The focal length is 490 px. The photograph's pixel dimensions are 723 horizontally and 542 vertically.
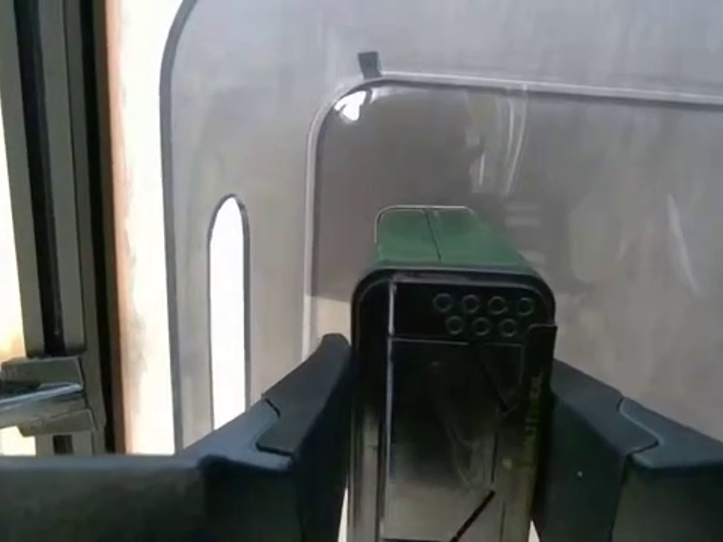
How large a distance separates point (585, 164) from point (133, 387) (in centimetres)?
16.4

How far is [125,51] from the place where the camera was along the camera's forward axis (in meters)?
0.144

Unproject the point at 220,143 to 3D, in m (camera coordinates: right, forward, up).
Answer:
(-0.043, 0.150, 0.039)

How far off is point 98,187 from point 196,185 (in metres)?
0.028

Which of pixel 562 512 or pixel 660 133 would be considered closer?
pixel 562 512

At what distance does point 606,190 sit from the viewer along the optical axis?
0.472ft

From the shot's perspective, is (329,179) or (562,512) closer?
(562,512)

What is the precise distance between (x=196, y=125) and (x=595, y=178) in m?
0.121

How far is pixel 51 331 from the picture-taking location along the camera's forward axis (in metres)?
0.155

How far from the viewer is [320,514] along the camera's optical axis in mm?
71

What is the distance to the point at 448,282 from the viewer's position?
0.244 ft

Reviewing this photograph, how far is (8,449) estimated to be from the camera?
0.524 ft

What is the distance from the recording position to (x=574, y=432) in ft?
0.225

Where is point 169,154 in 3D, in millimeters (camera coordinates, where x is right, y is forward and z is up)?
(-59, 152, 36)

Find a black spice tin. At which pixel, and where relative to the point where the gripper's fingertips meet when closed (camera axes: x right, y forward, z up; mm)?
(458, 408), offset (2, -30, -2)

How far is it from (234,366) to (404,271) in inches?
4.29

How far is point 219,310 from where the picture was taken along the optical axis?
162mm

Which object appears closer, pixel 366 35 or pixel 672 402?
pixel 366 35
